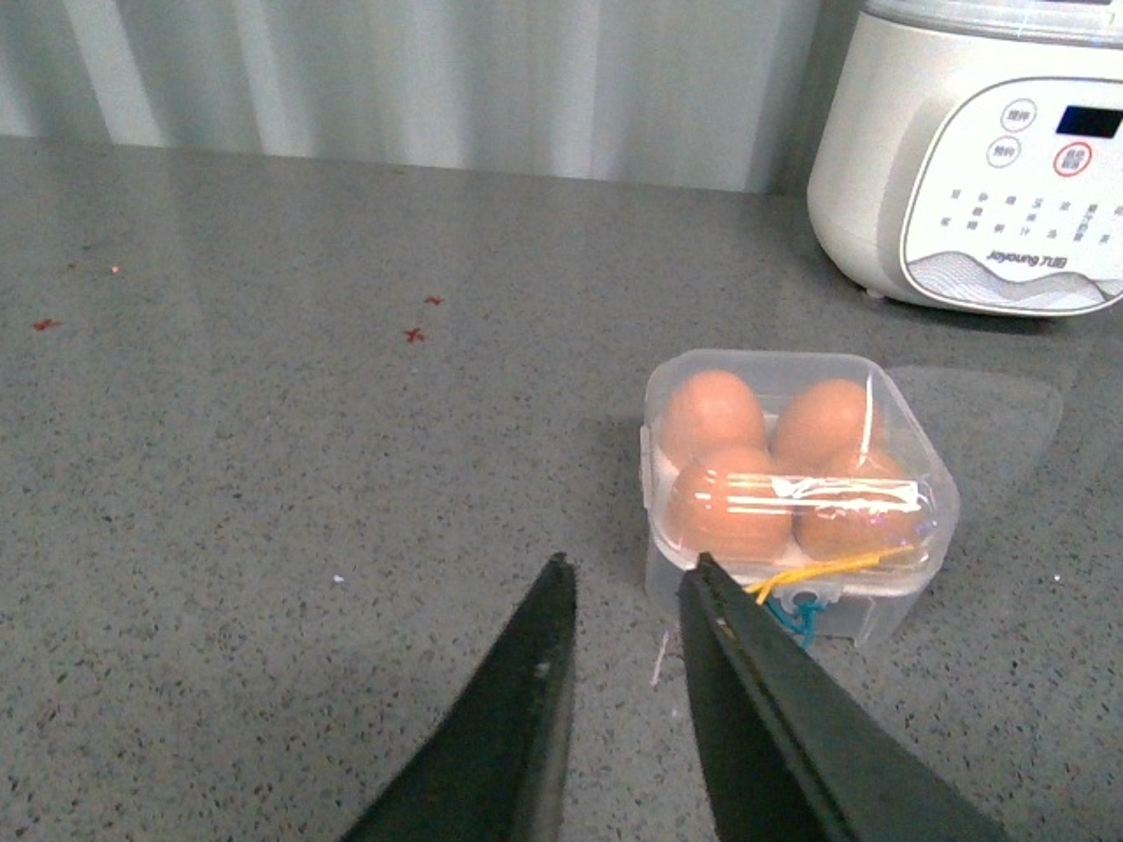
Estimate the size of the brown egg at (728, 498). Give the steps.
Physical span ~ 3.8 cm
Edge pixels: (728, 448), (728, 560)
Apparent span = 560 - 448 = 112 px
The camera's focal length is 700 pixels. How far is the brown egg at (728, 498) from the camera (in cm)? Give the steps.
Depth = focal length * physical span / apparent span = 700 * 3.8 / 112 = 23.8 cm
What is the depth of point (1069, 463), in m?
0.35
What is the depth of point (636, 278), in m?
0.50
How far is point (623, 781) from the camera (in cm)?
20.3
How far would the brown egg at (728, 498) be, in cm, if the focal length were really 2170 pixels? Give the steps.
Depth = focal length * physical span / apparent span = 2170 * 3.8 / 112 = 73.6 cm
